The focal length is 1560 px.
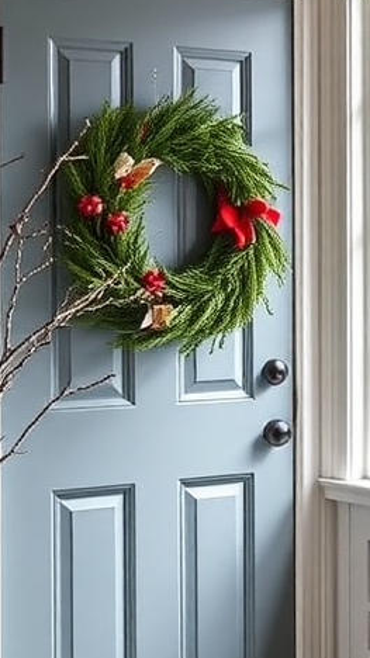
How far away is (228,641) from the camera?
397 centimetres

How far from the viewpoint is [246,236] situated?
3805 millimetres

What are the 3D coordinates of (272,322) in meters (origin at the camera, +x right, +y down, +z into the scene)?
(0.22, -0.02, 4.01)

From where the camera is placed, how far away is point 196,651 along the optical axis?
3921 millimetres

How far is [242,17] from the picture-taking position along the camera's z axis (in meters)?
3.95

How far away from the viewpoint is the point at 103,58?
373 cm

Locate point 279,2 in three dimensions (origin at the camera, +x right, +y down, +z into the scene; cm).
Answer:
(24, -84, 402)

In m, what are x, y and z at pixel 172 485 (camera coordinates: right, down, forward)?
(-0.03, 0.39, 3.87)

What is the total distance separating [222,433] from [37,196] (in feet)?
3.19

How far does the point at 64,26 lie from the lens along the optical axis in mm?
3671

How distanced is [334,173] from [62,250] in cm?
83

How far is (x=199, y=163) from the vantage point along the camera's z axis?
12.4ft

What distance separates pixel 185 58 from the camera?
12.7 feet

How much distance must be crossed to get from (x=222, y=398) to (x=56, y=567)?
2.00ft

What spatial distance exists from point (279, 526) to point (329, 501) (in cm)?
16

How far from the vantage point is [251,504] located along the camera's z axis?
400cm

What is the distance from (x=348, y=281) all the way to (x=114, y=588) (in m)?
0.99

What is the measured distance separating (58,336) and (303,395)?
2.43ft
